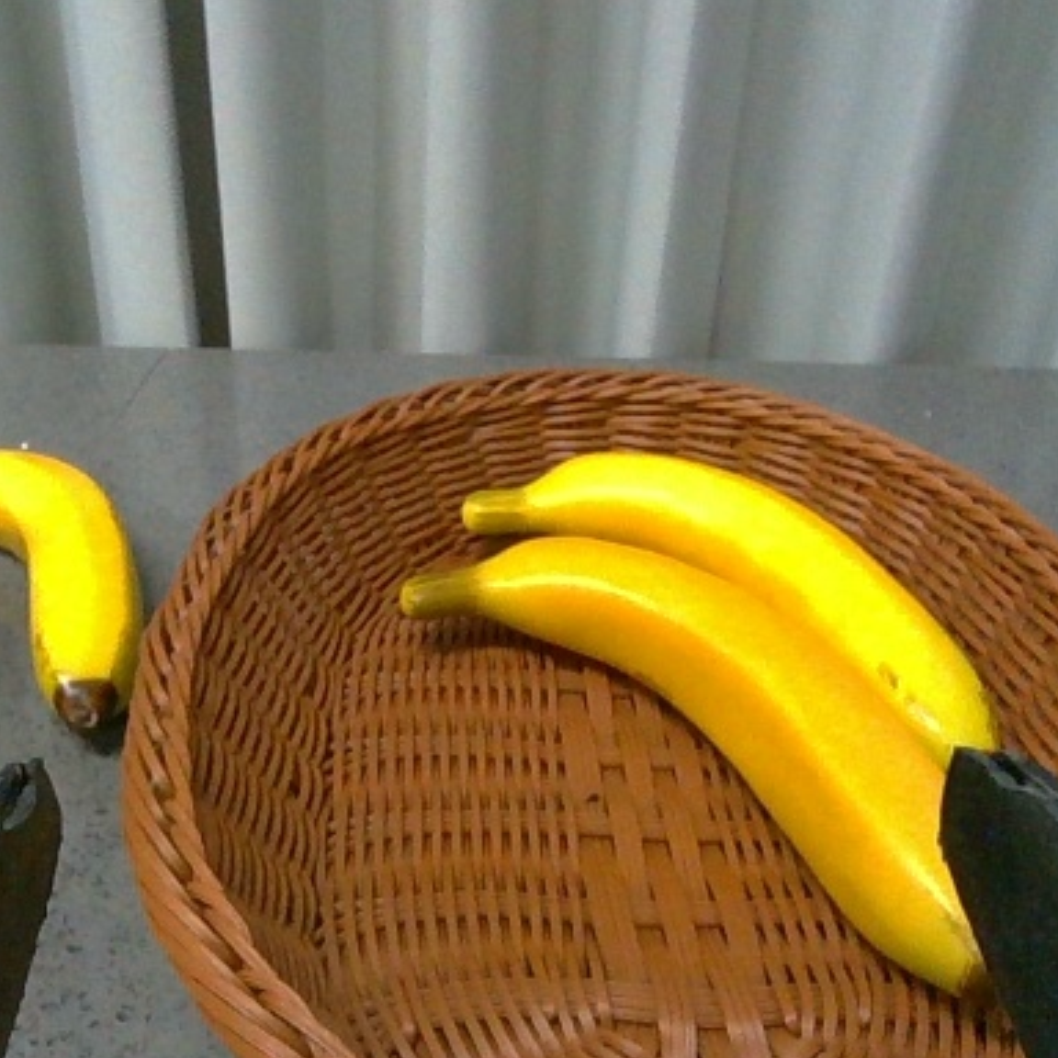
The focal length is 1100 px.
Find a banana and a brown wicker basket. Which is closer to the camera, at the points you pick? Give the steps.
Banana: pixel (723, 522), depth ≈ 36.6 cm
Brown wicker basket: pixel (478, 907), depth ≈ 27.4 cm
Compare the depths: 27.4 < 36.6
Closer: brown wicker basket
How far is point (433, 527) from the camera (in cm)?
41.0
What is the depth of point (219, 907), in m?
0.202
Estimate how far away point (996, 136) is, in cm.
57.4
